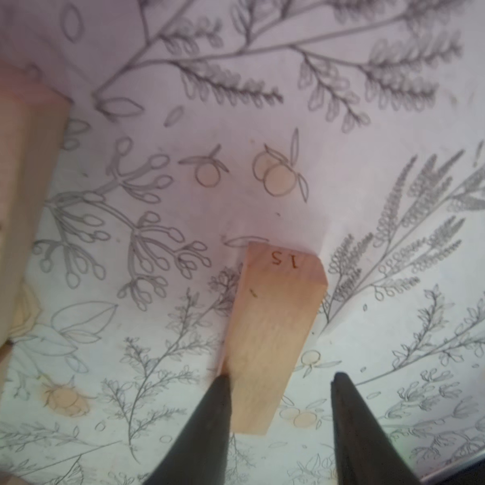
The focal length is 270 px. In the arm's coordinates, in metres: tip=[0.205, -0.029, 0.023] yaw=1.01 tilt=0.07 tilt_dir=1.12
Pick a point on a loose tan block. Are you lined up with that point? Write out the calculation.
Loose tan block: at (276, 336)
Where the gripper would land: (280, 386)
Gap right in the picture ≈ -0.001 m
Gap up in the picture ≈ 0.023 m
Picture right, in the arm's axes = (cos(yaw), sin(yaw)) = (cos(1.01), sin(1.01)) = (0.532, 0.847)
Picture up, in the arm's axes = (-sin(yaw), cos(yaw)) = (-0.847, 0.532)
Move = gap right × picture right + gap up × picture up = -0.001 × (0.532, 0.847) + 0.023 × (-0.847, 0.532) = (-0.020, 0.011) m
Target = tip + move = (0.205, -0.029) + (-0.020, 0.011) = (0.185, -0.018) m
Length of the move = √((-0.020)² + 0.011²) = 0.023 m
Lined up (within 0.02 m)? 0.023 ≥ 0.02, so no
